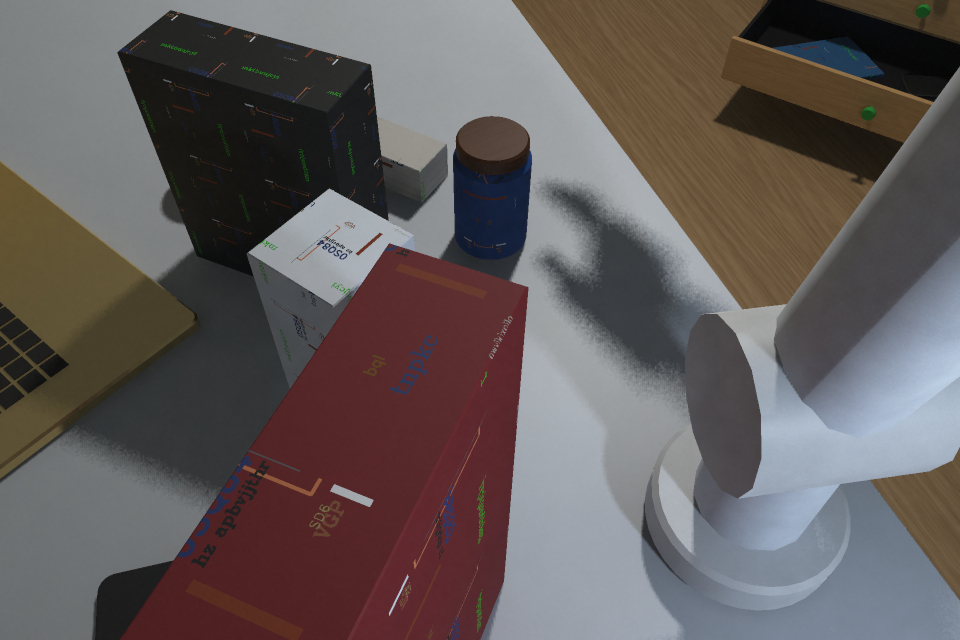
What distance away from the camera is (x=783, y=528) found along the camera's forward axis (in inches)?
19.12

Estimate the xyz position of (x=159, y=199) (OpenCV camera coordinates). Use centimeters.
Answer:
(-30.5, -11.5, 76.1)

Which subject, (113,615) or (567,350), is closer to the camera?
(113,615)

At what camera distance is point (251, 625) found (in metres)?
0.220

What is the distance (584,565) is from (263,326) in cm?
32.4

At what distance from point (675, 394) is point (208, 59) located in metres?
0.422

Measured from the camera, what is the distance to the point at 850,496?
0.574 metres

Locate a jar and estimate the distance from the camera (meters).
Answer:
[491,187], 0.641 meters

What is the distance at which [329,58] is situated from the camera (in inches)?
21.65

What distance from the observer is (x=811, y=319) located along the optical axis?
357 millimetres

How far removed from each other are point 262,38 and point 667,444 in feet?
1.327

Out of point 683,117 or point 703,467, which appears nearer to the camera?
point 703,467

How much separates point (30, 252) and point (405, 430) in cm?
58.4

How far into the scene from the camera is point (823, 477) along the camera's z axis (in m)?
0.404

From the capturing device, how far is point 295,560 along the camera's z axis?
0.232 metres

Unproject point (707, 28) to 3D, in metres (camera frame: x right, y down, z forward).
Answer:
(0.611, -0.783, 2.148)

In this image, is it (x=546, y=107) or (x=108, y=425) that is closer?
(x=108, y=425)

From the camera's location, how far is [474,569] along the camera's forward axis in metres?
0.392
